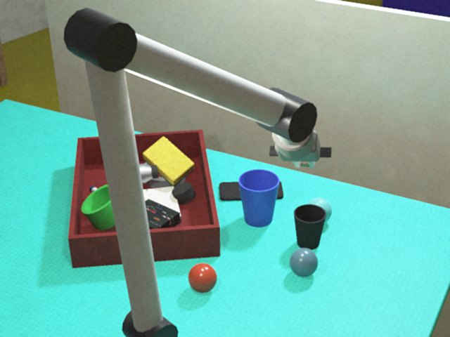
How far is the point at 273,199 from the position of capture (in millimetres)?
1661

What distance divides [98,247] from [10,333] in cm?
23.9

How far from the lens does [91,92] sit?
959mm

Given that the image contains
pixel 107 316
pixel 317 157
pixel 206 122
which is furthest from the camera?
pixel 206 122

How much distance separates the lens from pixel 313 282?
5.045 ft

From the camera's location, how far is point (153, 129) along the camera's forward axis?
2.349 meters

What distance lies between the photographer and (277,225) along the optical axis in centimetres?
169.7

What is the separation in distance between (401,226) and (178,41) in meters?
0.833

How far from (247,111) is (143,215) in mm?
199

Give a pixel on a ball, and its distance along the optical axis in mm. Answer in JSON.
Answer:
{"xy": [304, 262], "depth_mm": 1518}

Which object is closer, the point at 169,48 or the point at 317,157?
the point at 169,48

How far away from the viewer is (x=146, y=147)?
1.902 metres

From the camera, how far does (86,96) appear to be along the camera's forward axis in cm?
240.6

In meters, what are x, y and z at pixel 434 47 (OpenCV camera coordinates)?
(0.488, -0.282, 1.829)

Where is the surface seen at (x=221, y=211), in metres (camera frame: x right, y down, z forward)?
(-0.009, 0.096, 1.744)

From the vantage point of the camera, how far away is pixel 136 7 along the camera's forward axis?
7.080 feet

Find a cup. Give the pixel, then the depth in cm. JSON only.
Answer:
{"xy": [259, 201], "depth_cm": 164.4}

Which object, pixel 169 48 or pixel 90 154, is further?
pixel 90 154

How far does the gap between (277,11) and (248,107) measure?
38.66 inches
